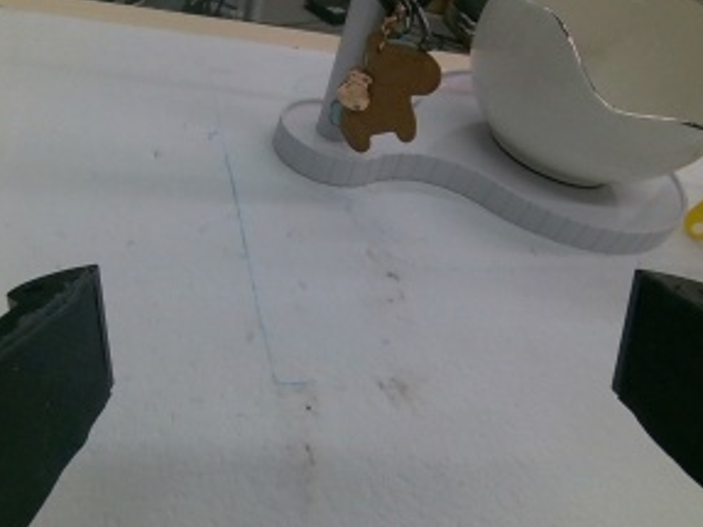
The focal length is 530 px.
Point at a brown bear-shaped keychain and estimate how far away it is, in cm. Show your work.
Location: (400, 69)
Edge pixels: (360, 149), (408, 44)
Span in pixels = √((408 - 360)² + (149 - 44)²) = 115 px
Real span ≈ 5.2 cm
Depth = focal length × real span / span in pixels = 530 × 5.2 / 115 = 24.0 cm
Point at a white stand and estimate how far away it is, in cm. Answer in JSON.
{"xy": [616, 216], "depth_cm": 28.0}
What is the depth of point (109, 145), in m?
0.244
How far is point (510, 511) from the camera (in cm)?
16.3
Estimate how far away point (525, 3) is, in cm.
24.5
